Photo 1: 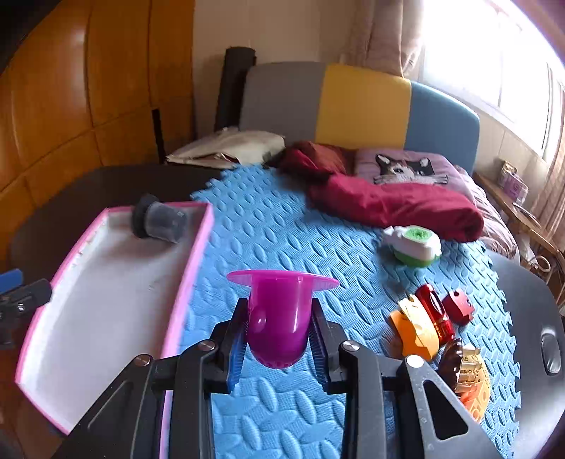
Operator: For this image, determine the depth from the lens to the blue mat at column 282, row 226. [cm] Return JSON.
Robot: {"answer_cm": 29.2}
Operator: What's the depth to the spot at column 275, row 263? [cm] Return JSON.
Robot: {"answer_cm": 24.1}
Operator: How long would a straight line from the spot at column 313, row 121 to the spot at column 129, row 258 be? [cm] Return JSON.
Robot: {"answer_cm": 86.1}
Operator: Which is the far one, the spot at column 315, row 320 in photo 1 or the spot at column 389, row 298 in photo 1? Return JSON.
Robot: {"answer": "spot at column 389, row 298 in photo 1"}
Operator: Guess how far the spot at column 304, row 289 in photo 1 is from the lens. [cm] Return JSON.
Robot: {"answer_cm": 9.6}
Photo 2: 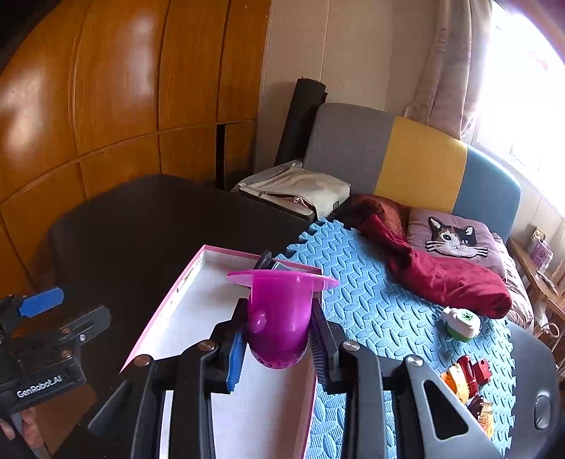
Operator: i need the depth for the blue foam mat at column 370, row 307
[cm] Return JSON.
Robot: {"answer_cm": 30.2}
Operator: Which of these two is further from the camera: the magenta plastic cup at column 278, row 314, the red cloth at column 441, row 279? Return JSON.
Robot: {"answer": "red cloth"}
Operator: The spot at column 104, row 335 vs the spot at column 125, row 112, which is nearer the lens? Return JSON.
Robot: {"answer": "spot at column 104, row 335"}
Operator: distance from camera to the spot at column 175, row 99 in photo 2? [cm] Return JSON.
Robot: {"answer_cm": 74.0}
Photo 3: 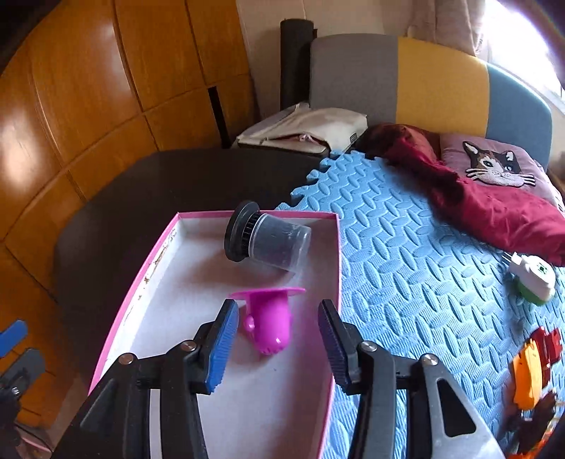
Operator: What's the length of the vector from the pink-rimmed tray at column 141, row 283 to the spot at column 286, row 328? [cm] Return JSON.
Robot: {"answer_cm": 15.4}
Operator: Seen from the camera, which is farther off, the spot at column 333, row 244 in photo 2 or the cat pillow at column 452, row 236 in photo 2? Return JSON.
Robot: {"answer": "cat pillow at column 452, row 236 in photo 2"}
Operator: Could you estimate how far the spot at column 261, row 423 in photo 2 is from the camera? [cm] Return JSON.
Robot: {"answer_cm": 16.1}
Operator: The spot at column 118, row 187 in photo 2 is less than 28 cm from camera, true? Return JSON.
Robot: {"answer": false}
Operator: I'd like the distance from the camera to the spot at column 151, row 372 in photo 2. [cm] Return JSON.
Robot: {"answer_cm": 6.0}
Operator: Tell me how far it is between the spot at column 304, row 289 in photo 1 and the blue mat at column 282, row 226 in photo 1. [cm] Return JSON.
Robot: {"answer_cm": 20.1}
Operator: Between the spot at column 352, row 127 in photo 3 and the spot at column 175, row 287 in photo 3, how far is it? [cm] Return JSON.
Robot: {"answer_cm": 58.9}
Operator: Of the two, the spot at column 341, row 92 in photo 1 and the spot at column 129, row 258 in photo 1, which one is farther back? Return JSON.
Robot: {"answer": "spot at column 341, row 92 in photo 1"}
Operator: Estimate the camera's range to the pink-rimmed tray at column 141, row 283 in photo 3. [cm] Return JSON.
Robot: {"answer_cm": 18.9}
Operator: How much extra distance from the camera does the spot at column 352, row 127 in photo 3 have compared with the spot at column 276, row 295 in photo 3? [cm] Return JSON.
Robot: {"answer_cm": 37.9}
